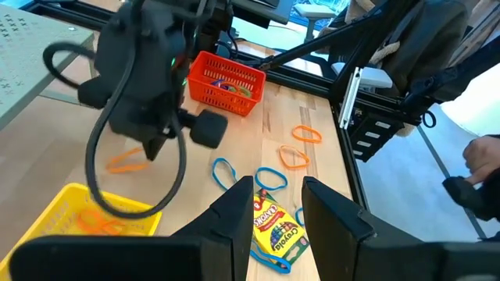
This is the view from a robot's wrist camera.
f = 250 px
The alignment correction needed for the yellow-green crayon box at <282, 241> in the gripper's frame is 34 mm to the right and 210 mm down.
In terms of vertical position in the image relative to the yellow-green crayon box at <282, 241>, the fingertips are further up.
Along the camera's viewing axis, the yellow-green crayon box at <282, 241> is 373 mm out.
